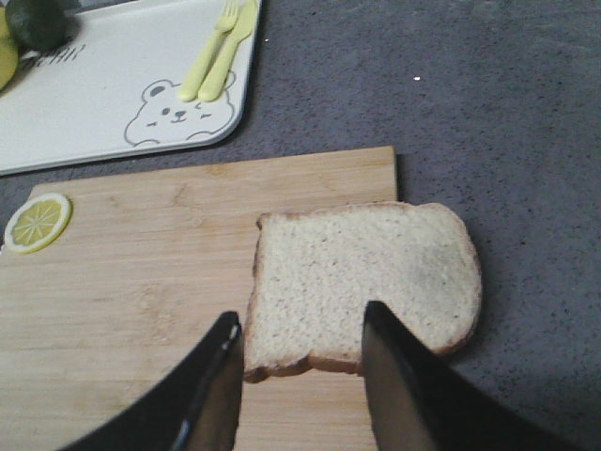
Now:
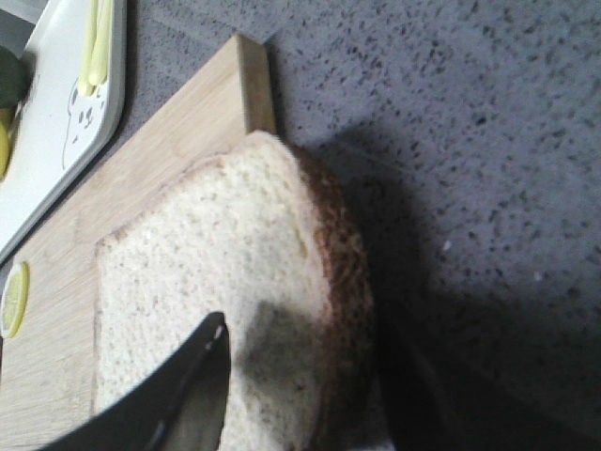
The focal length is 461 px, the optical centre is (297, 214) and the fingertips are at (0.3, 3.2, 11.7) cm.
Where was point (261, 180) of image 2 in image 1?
[437, 225]
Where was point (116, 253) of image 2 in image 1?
[286, 226]
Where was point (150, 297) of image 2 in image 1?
[329, 258]
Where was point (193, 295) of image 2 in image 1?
[375, 265]
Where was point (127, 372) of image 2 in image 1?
[298, 295]
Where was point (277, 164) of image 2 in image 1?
[449, 221]
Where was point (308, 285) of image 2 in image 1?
[467, 276]
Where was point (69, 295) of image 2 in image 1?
[159, 239]
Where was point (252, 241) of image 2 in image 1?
[428, 250]
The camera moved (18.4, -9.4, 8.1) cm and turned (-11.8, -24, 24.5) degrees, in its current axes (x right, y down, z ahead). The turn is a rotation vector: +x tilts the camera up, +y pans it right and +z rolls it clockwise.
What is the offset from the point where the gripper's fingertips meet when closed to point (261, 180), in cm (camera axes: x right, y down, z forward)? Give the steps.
Match in image 1: (437, 225)
Lens distortion: small
With the camera's turn undone = (437, 225) rotated by (11.8, 24, -24.5) degrees = (665, -7)
Shift in x = 665 − 261 = 404 px
Pixels from centre = 665 − 297 = 368 px
Depth = (focal length × move right − pixels from centre × move ahead) ÷ shift = (461 × 18.4 − 368 × 8.1) ÷ 404 = (8482.4 − 2980.8) ÷ 404 = 5501.6 ÷ 404 = 13.6 cm
Right of the camera = (x − centre x) × depth ÷ focal length = (261 − 297) × 13.6 ÷ 461 = -1.1 cm
Down from the camera = (y − centre y) × depth ÷ focal length = (180 − 214) × 13.6 ÷ 461 = -1.0 cm
Offset = (right, down, depth) − fingertips = (-1.1, -1.0, 13.6) − (0.3, 3.2, 11.7) = (-1.4, -4.2, 1.9) cm
Between the fingers? no
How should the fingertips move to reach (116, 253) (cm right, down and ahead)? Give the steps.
Match in image 1: (286, 226)
Lens distortion: small
With the camera's turn undone = (286, 226) rotated by (11.8, 24, -24.5) degrees = (470, 88)
Shift in x = 470 − 116 = 354 px
Pixels from centre = 470 − 297 = 173 px
Depth = (focal length × move right − pixels from centre × move ahead) ÷ shift = (461 × 18.4 − 173 × 8.1) ÷ 354 = (8482.4 − 1401.3) ÷ 354 = 7081.1 ÷ 354 = 20.0 cm
Right of the camera = (x − centre x) × depth ÷ focal length = (116 − 297) × 20.0 ÷ 461 = -7.9 cm
Down from the camera = (y − centre y) × depth ÷ focal length = (253 − 214) × 20.0 ÷ 461 = 1.7 cm
Offset = (right, down, depth) − fingertips = (-7.9, 1.7, 20.0) − (0.3, 3.2, 11.7) = (-8.2, -1.5, 8.3) cm
Between the fingers? no
